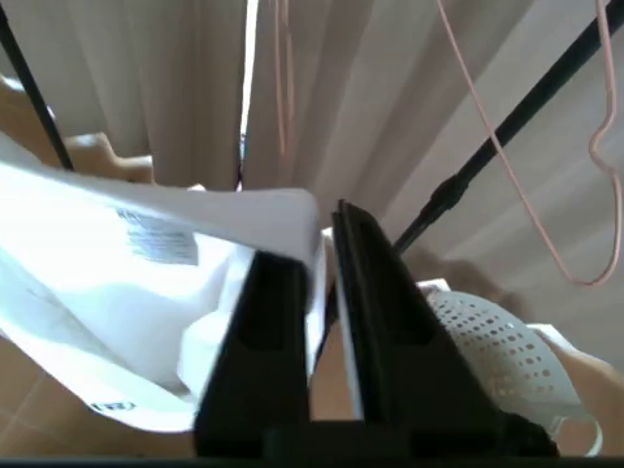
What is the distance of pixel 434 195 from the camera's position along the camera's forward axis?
1.947 ft

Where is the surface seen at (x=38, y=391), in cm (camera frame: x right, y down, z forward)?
(-74.0, 42.8, 110.1)

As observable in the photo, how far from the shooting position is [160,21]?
842 millimetres

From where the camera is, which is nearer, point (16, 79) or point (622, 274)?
point (622, 274)

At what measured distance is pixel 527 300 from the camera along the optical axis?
1.266m

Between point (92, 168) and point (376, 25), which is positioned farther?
point (92, 168)

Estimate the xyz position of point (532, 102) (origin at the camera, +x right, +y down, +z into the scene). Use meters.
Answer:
(0.213, -0.128, 0.421)

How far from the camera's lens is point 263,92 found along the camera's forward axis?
90.8 centimetres

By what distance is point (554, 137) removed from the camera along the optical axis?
77.9cm

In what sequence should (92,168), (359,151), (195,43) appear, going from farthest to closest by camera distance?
(92,168), (359,151), (195,43)

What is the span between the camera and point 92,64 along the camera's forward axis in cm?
103.4

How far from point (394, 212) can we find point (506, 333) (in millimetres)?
445

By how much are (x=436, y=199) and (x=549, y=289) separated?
0.760 m

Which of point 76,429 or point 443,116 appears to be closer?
point 443,116

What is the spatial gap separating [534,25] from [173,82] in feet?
2.445

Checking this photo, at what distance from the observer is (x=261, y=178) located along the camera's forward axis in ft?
3.950

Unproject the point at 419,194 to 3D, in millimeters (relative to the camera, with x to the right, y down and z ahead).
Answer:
(253, -94, 1024)

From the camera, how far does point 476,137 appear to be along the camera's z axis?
82.6 centimetres

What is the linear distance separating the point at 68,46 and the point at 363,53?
31.12 inches

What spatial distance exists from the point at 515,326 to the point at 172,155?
1058mm

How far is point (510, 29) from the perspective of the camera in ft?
2.038

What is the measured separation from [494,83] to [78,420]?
1.242 m

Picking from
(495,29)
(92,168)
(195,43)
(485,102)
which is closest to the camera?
(495,29)
